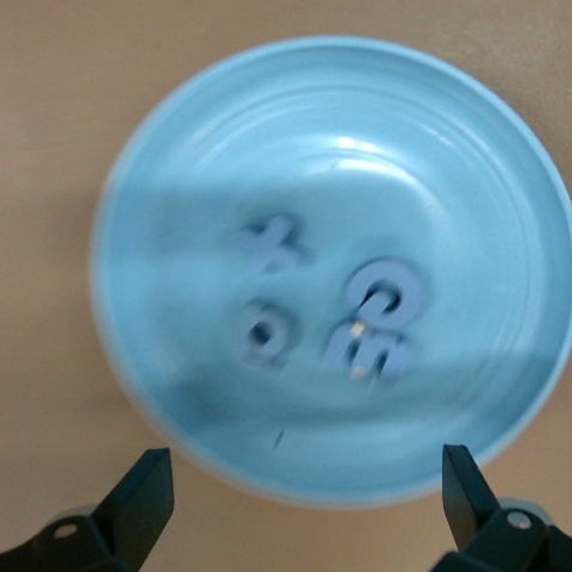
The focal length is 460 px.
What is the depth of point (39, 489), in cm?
25.7
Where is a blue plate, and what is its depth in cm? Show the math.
Location: (336, 262)
Opposite edges: (337, 37), (337, 505)
Span in pixels = 505 - 37 = 468 px
True span ≈ 19.6 cm
Distance = focal length × true span / span in pixels = 460 × 19.6 / 468 = 19.3 cm
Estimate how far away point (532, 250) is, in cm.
18.8
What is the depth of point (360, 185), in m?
0.19
